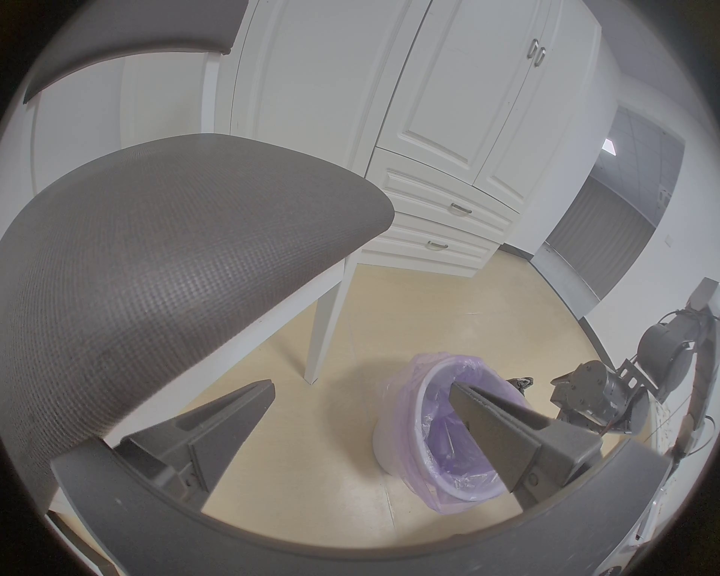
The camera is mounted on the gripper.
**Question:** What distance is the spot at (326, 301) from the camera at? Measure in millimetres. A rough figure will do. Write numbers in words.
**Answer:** two hundred thirty millimetres

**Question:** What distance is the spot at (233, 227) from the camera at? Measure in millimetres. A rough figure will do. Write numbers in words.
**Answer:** sixty millimetres

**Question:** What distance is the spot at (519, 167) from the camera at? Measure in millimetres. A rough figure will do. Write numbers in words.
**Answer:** five hundred fifty-nine millimetres

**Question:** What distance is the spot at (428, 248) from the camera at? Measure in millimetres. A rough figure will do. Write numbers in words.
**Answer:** eight hundred six millimetres

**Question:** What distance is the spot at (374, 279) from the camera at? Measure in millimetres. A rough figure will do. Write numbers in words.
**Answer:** seven hundred seventy-three millimetres

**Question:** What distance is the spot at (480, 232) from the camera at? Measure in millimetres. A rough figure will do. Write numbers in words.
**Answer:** seven hundred seventy-four millimetres

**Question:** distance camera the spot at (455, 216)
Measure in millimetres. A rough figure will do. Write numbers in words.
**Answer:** six hundred ninety-two millimetres

